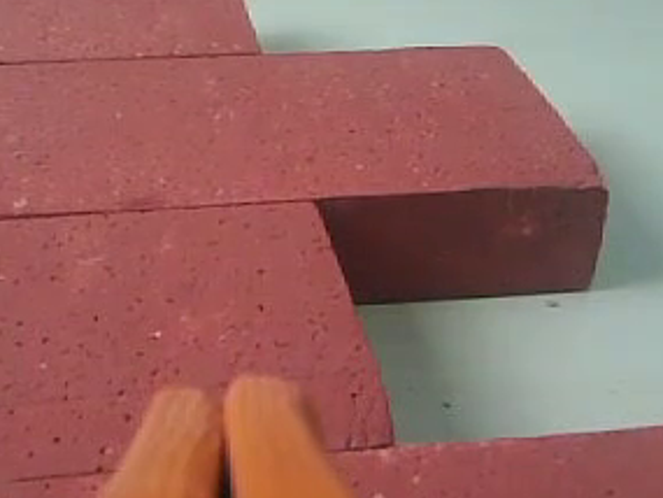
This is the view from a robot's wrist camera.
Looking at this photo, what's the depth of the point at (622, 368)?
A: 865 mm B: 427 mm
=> B: 427 mm
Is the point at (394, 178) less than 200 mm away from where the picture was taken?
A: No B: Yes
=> A: No
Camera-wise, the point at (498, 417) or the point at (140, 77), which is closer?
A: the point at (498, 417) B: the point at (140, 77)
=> A: the point at (498, 417)
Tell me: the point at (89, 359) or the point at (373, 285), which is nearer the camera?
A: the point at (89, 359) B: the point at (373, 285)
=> A: the point at (89, 359)
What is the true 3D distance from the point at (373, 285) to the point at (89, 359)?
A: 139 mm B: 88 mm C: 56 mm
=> A: 139 mm
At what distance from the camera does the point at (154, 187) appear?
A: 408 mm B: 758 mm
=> A: 408 mm
